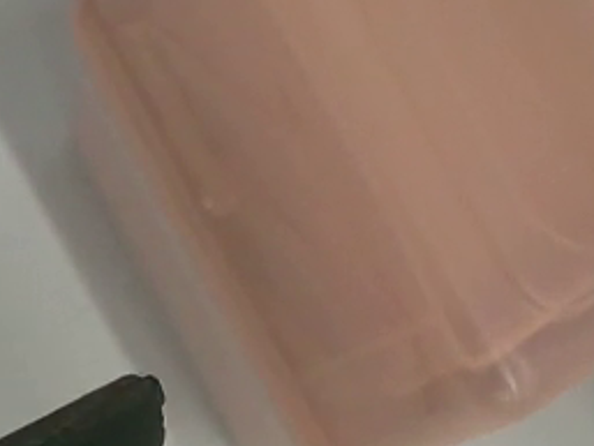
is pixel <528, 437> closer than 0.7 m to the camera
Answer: yes
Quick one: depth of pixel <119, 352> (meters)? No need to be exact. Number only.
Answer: 0.42
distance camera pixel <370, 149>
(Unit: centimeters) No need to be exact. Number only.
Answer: 25
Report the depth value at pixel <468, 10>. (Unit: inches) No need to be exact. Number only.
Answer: 11
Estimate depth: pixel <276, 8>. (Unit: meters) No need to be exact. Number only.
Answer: 0.26
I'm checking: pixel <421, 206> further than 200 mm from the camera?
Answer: yes
